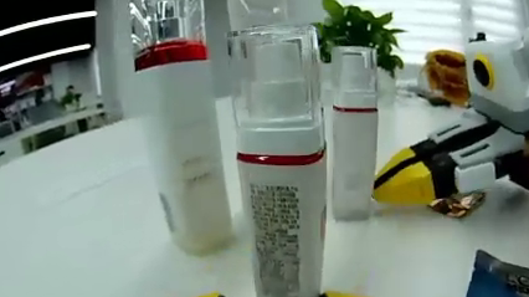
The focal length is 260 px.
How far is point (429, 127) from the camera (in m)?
0.460
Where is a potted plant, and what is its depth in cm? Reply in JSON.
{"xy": [350, 25], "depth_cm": 72.0}
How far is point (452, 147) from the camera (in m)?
0.185
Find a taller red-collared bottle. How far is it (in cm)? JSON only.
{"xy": [169, 35], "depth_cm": 11.9}
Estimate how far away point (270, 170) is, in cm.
8.0
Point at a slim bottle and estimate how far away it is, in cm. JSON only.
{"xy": [273, 59], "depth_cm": 7.1}
